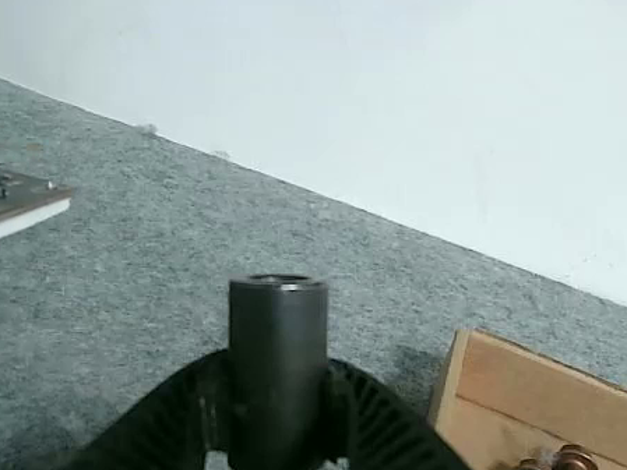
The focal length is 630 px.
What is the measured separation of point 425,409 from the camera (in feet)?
1.01

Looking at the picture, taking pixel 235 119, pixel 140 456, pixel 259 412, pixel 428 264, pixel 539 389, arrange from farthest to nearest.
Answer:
pixel 235 119, pixel 428 264, pixel 539 389, pixel 259 412, pixel 140 456

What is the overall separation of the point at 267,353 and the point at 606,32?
0.36 meters

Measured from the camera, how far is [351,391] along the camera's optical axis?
11.7 centimetres

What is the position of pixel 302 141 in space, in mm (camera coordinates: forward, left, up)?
(464, 8, 69)

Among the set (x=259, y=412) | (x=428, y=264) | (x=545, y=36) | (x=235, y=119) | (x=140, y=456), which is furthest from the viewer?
(x=235, y=119)

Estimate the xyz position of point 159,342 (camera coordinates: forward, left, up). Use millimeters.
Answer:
(299, 73, -51)

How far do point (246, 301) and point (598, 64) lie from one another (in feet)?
1.16

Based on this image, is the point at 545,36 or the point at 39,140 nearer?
the point at 545,36

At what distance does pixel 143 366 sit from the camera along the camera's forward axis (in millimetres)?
283

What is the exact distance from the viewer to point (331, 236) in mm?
429

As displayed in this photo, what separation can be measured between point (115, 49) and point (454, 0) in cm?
24.5

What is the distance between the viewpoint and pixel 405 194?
0.46 m

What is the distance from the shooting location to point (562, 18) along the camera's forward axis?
387mm

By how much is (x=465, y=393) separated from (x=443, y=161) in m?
0.18

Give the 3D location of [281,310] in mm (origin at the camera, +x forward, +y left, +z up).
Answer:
(114, 6, -14)

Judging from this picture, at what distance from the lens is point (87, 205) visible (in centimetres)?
38.4

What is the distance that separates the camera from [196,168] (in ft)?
1.51

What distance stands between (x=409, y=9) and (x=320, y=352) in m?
0.34

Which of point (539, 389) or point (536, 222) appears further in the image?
point (536, 222)

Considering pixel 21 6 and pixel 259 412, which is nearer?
pixel 259 412

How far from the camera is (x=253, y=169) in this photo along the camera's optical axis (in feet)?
1.59

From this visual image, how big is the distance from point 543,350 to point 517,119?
151 millimetres
